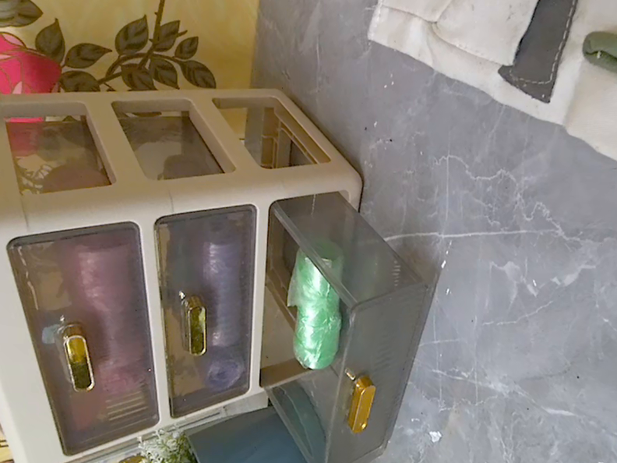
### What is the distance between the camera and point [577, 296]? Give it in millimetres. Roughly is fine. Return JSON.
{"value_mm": 246}

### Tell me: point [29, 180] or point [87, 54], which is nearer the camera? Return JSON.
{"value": "point [29, 180]"}

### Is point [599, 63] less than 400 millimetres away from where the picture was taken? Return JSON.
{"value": true}

